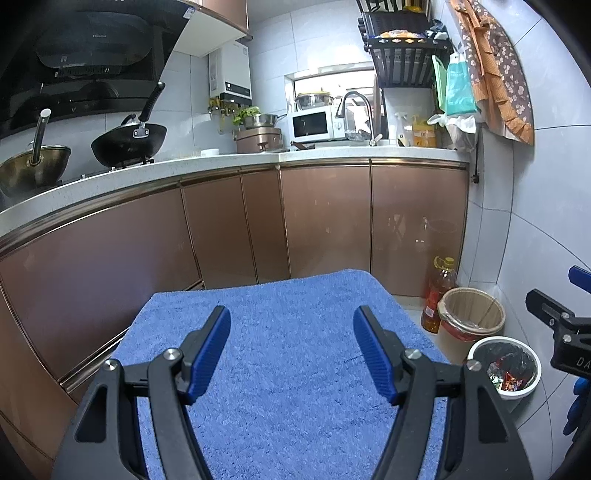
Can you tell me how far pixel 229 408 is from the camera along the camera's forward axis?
24.2 centimetres

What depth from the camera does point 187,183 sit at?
0.616 metres

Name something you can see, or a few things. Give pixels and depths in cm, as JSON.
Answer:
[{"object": "blue towel", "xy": [292, 355], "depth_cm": 33.7}, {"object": "white counter", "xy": [222, 166], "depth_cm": 73.0}]

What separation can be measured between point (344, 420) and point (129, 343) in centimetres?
42.8

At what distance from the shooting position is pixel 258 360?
33.0 cm

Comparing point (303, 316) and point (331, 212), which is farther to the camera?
point (331, 212)

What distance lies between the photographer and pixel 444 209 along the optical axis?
82.7 cm

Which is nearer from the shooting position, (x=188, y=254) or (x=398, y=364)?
(x=398, y=364)

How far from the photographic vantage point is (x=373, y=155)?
87.9cm

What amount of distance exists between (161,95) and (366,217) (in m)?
1.324

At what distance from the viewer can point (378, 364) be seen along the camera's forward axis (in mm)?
77

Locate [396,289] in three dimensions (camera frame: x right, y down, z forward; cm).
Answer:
(53.3, 20.8, 105.8)

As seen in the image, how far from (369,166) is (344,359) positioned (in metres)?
0.840

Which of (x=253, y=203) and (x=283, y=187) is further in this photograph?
(x=283, y=187)

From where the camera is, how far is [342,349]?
0.335 meters

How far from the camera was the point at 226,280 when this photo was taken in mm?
822

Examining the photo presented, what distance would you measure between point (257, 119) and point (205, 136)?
14.45 inches

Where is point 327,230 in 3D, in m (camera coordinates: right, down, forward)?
(0.175, -0.086, 1.107)
